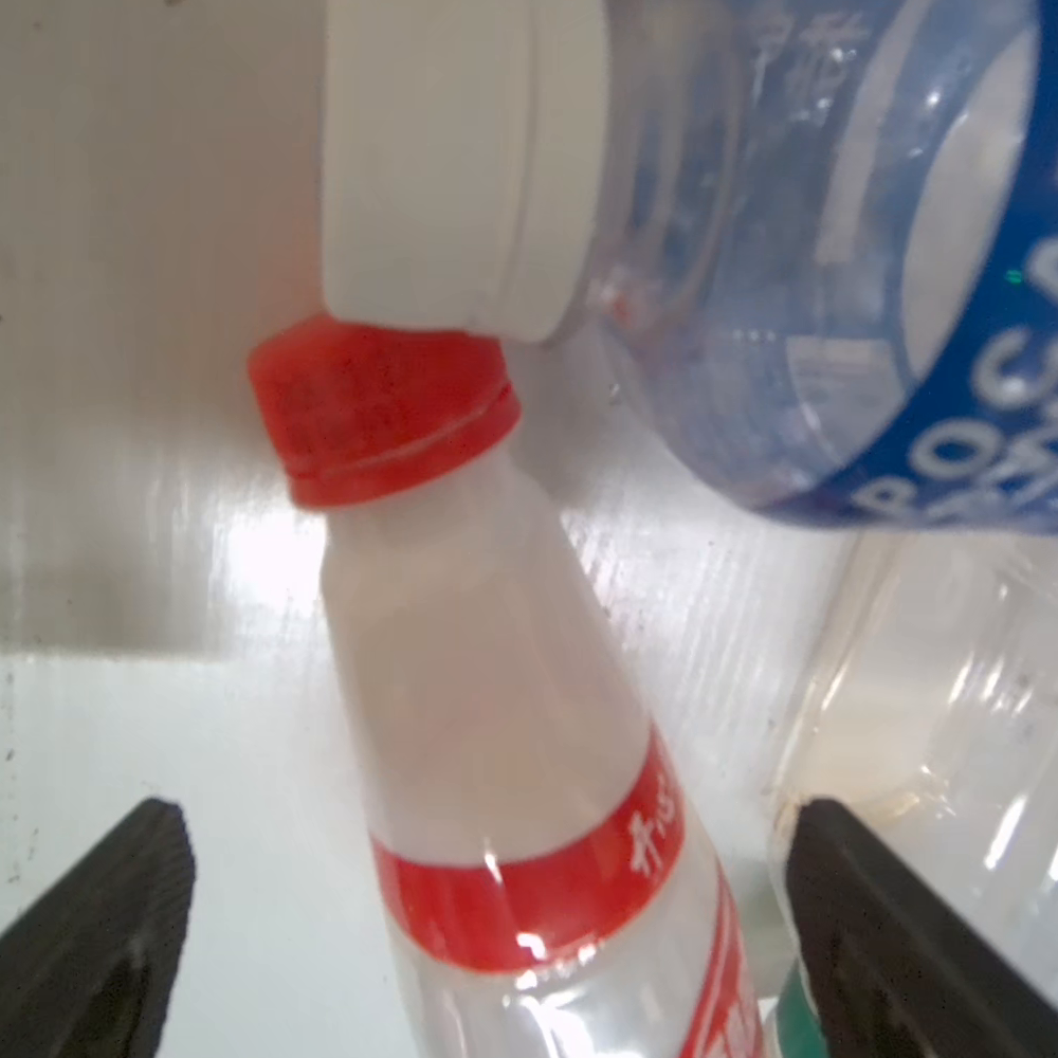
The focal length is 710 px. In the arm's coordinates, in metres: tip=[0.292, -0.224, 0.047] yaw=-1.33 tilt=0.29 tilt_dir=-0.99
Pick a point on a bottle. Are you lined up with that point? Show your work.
Bottle: at (547, 869)
Where the gripper would land: (493, 838)
Error right in the image ≈ 0.004 m
Error up in the image ≈ 0.006 m (measured in the arm's xy plane; from this camera angle, the point appears below the landing spot)
Image right, in the arm's axes = (cos(yaw), sin(yaw)) = (cos(-1.33), sin(-1.33)) = (0.238, -0.971)
Image up, in the arm's axes = (-sin(yaw), cos(yaw)) = (0.971, 0.238)
Move = error right · image right + error up · image up = 0.004 · (0.238, -0.971) + 0.006 · (0.971, 0.238) = (0.007, -0.002) m
New position = tip + move = (0.292, -0.224) + (0.007, -0.002) = (0.299, -0.226) m
Length of the move = √(0.007² + (-0.002)²) = 0.007 m
Lined up (within 0.02 m)? 0.007 < 0.02, so yes
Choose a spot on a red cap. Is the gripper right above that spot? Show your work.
Red cap: at (385, 405)
Where the gripper would land: (493, 838)
Error right in the image ≈ -0.011 m
Error up in the image ≈ 0.057 m
Image right, in the arm's axes = (cos(yaw), sin(yaw)) = (cos(-1.33), sin(-1.33)) = (0.238, -0.971)
Image up, in the arm's axes = (-sin(yaw), cos(yaw)) = (0.971, 0.238)
Move = error right · image right + error up · image up = -0.011 · (0.238, -0.971) + 0.057 · (0.971, 0.238) = (0.053, 0.024) m
New position = tip + move = (0.292, -0.224) + (0.053, 0.024) = (0.345, -0.200) m
Length of the move = √(0.053² + 0.024²) = 0.058 m
Lined up (within 0.02 m)? 0.058 ≥ 0.02, so no
